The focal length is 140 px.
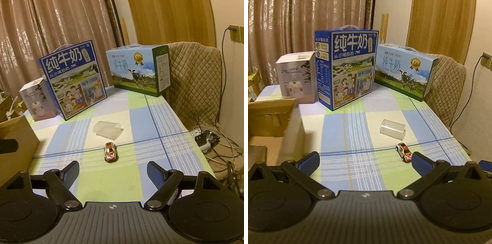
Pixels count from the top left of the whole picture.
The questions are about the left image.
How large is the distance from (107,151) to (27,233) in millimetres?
325

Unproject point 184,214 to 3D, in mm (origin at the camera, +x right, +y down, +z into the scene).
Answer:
(27, 38, 46)

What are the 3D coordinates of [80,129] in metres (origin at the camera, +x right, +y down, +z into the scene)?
(-0.146, 0.028, 0.482)

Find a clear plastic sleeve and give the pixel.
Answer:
[108, 129]

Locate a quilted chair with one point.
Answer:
[194, 82]

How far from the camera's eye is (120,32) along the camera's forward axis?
124.3 centimetres

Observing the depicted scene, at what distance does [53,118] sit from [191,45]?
2.592 ft

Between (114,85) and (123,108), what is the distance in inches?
9.39

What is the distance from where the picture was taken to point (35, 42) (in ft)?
3.947

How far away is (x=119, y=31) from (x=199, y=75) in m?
0.983

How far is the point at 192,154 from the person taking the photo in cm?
30.6

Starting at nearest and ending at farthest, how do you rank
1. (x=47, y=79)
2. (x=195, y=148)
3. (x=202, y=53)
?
(x=195, y=148), (x=47, y=79), (x=202, y=53)

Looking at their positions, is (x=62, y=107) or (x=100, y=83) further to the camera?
(x=100, y=83)

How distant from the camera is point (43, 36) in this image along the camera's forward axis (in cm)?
116.2

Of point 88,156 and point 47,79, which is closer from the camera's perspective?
point 88,156

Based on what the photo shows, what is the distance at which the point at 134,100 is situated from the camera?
579mm

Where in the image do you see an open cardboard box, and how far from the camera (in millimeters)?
[14, 135], 325 millimeters

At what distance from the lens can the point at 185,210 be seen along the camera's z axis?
0.048 meters

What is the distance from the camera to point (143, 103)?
544 mm

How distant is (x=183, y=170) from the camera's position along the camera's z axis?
279 millimetres
